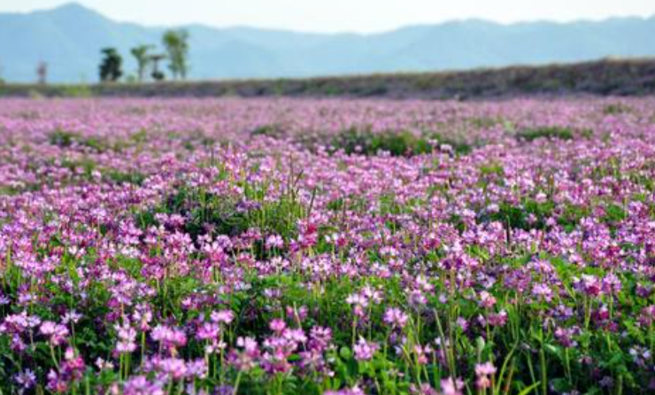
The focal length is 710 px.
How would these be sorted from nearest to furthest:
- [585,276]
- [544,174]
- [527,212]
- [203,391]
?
[203,391], [585,276], [527,212], [544,174]

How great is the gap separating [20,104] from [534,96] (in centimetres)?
2214

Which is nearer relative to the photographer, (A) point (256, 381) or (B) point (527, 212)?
(A) point (256, 381)

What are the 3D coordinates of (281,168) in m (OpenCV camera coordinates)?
(-0.57, -0.36, 8.80)

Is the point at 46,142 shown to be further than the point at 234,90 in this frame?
No

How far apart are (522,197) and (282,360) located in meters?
4.51

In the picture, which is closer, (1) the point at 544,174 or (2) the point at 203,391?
(2) the point at 203,391

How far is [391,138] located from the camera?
13.4 metres

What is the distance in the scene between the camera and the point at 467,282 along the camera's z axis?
13.7ft

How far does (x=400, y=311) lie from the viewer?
379 centimetres

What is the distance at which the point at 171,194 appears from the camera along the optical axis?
282 inches

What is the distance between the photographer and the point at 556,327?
3812mm

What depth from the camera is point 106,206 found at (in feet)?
22.6

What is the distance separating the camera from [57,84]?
213ft

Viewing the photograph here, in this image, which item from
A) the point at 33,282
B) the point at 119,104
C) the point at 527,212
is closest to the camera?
the point at 33,282

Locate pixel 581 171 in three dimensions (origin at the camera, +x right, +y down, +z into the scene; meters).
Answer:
(3.00, -0.31, 8.41)

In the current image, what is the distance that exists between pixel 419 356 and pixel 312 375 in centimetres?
52

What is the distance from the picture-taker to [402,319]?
11.5ft

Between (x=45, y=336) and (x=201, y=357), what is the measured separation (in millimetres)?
1009

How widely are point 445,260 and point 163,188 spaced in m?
3.75

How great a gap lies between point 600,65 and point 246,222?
34906mm

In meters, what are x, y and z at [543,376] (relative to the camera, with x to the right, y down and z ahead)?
(1.00, 0.83, 3.27)

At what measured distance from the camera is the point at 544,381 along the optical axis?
3271mm
